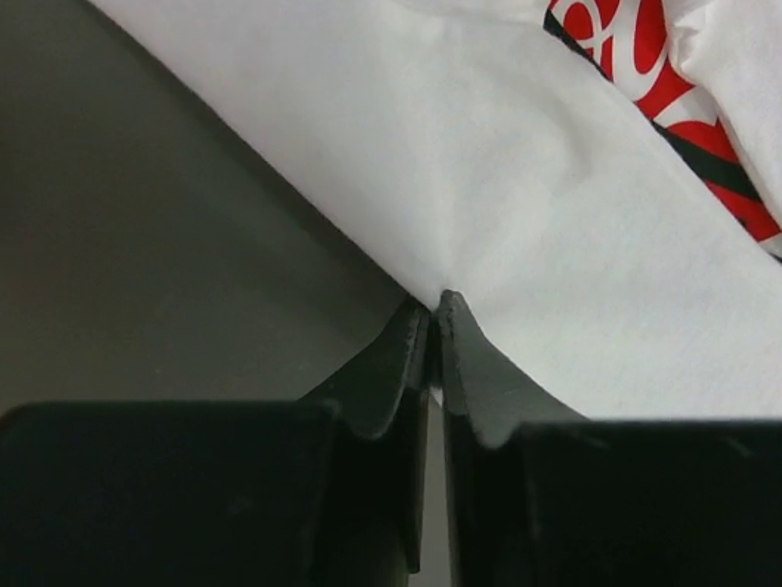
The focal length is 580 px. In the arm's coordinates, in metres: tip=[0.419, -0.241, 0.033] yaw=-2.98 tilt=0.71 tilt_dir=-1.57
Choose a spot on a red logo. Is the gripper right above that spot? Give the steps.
Red logo: at (630, 11)
Where the gripper would land: (429, 294)
Error right in the picture ≈ 0.054 m
Error up in the picture ≈ 0.075 m
Picture right, in the arm's axes = (cos(yaw), sin(yaw)) = (cos(-2.98), sin(-2.98)) = (-0.987, -0.161)
Picture up, in the arm's axes = (-sin(yaw), cos(yaw)) = (0.161, -0.987)
Move = error right * picture right + error up * picture up = 0.054 * (-0.987, -0.161) + 0.075 * (0.161, -0.987) = (-0.041, -0.083) m
Target = tip + move = (0.419, -0.241) + (-0.041, -0.083) = (0.378, -0.324) m
Distance to move = sqrt((-0.041)^2 + (-0.083)^2) = 0.093 m
Lined up (within 0.02 m)? 0.093 >= 0.02, so no
